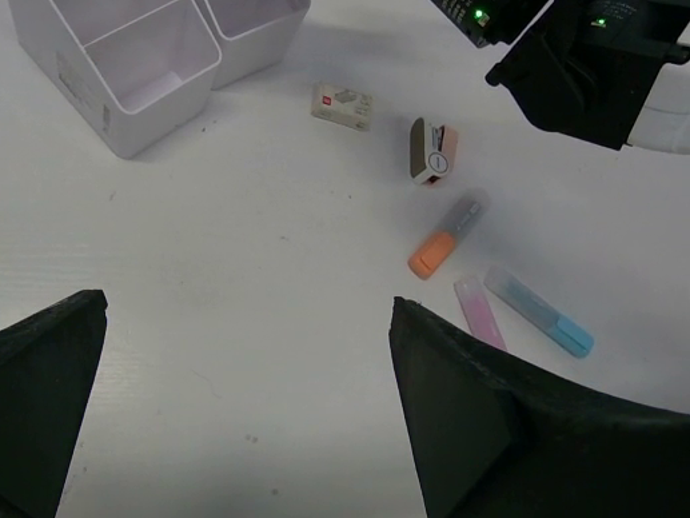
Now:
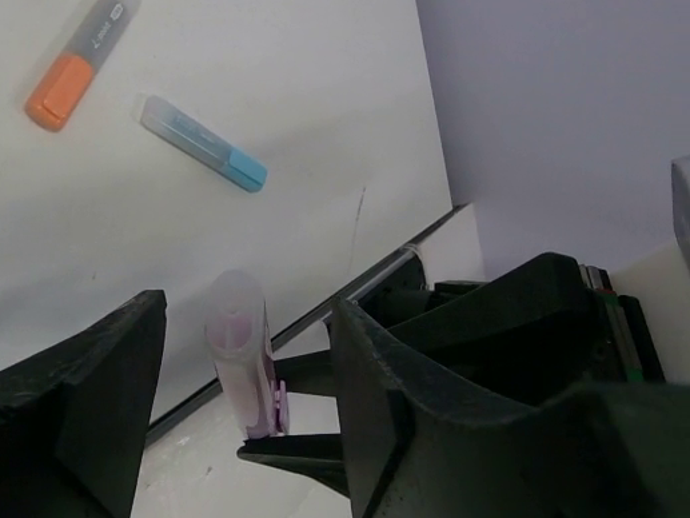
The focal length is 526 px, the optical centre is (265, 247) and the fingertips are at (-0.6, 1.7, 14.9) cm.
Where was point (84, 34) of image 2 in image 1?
[451, 219]
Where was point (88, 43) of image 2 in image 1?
[453, 226]
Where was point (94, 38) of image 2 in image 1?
[457, 223]
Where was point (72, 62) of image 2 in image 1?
[442, 236]
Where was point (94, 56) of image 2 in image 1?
[456, 234]
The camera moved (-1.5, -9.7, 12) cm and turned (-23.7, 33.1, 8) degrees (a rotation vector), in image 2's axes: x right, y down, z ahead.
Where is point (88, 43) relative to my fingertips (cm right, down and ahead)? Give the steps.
In image 1: (453, 226)
Lens distortion: small
Without the rotation = (453, 226) rotated by (23.7, -33.1, -8) degrees = (117, -17)
Parallax in y = -17 − 43 = -60 px
Pixels from centre = -17 − 247 = -264 px
Depth = (focal length × move down − pixels from centre × move ahead) ÷ parallax = (526 × (-9.7) − (-264) × 12) ÷ (-60) = (-5102.2 − (-3168)) ÷ (-60) = -1934.2 ÷ (-60) = 32.2 cm
Right of the camera = (x − centre x) × depth ÷ focal length = (88 − 265) × 32.2 ÷ 526 = -10.8 cm
Down from the camera = (y − centre y) × depth ÷ focal length = (43 − 247) × 32.2 ÷ 526 = -12.5 cm
Offset = (right, down, depth) − fingertips = (-10.8, -12.5, 32.2) − (-0.6, 1.7, 14.9) = (-10.2, -14.2, 17.3) cm
Between the fingers? no
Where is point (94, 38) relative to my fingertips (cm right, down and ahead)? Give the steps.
In image 1: (457, 223)
Lens distortion: small
Without the rotation = (457, 223) rotated by (23.7, -33.1, -8) degrees = (120, -21)
Parallax in y = -21 − 38 = -59 px
Pixels from centre = -21 − 247 = -268 px
Depth = (focal length × move down − pixels from centre × move ahead) ÷ parallax = (526 × (-9.7) − (-268) × 12) ÷ (-59) = (-5102.2 − (-3216)) ÷ (-59) = -1886.2 ÷ (-59) = 32.0 cm
Right of the camera ≈ -10.5 cm
Down from the camera ≈ -12.8 cm
Offset = (right, down, depth) − fingertips = (-10.5, -12.8, 32.0) − (-0.6, 1.7, 14.9) = (-9.9, -14.5, 17.1) cm
Between the fingers? no
